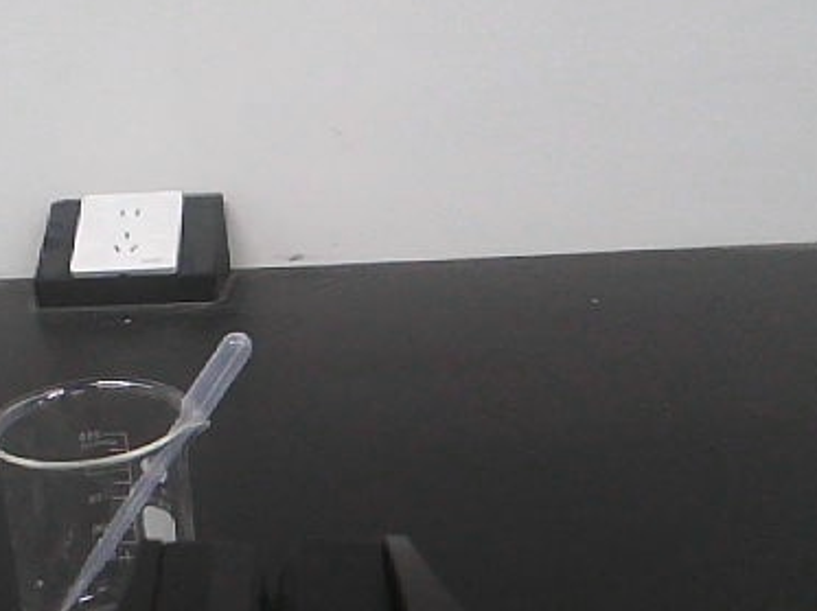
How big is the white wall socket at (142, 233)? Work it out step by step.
True size: about 8.4 cm
Opposite edges: (75, 237), (180, 231)
Apparent size = sqrt((180 - 75)^2 + (237 - 231)^2) = 105 px
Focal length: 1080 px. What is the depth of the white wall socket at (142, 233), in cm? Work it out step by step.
Distance from the camera = focal length * true size / apparent size = 1080 * 8.4 / 105 = 86.4 cm
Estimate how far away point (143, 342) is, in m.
0.753
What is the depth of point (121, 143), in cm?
88.4
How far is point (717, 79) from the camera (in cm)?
83.4
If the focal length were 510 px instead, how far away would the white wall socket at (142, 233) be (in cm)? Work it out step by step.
Distance from the camera = focal length * true size / apparent size = 510 * 8.4 / 105 = 40.8 cm
